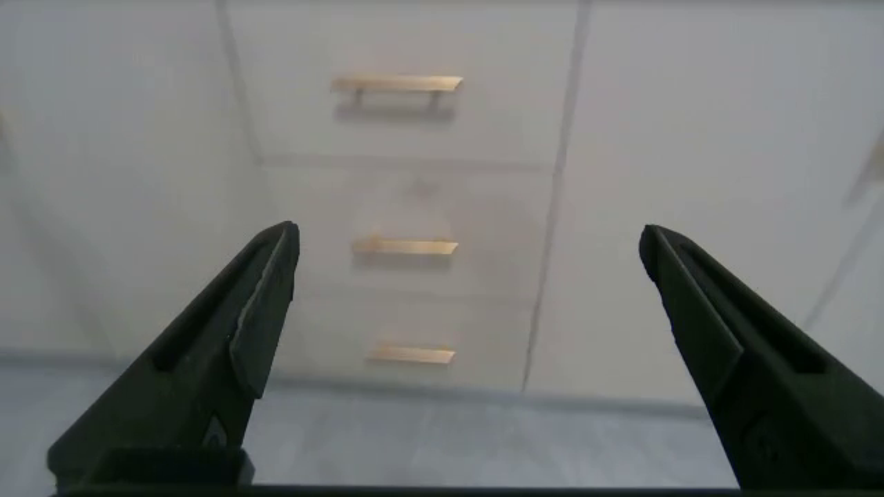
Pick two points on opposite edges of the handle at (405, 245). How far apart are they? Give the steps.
Actual size ≈ 15.6 cm
Edge pixels: (352, 244), (456, 247)
Size in the image = sqrt((456 - 352)^2 + (247 - 244)^2) = 104 px
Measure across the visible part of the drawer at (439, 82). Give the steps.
Actual size ≈ 38.4 cm
Edge pixels: (242, 79), (565, 84)
Size in the image = sqrt((565 - 242)^2 + (84 - 79)^2) = 323 px
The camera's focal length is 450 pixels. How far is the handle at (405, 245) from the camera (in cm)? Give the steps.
Distance = focal length * actual size / size in the image = 450 * 15.6 / 104 = 67.5 cm
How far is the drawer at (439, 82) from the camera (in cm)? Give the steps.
Distance = focal length * actual size / size in the image = 450 * 38.4 / 323 = 53.5 cm
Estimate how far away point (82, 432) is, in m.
0.069
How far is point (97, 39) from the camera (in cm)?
53.2
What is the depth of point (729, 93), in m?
0.501
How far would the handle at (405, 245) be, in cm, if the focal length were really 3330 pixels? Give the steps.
Distance = focal length * actual size / size in the image = 3330 * 15.6 / 104 = 499.5 cm
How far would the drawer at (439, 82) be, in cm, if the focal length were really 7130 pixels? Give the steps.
Distance = focal length * actual size / size in the image = 7130 * 38.4 / 323 = 847.7 cm
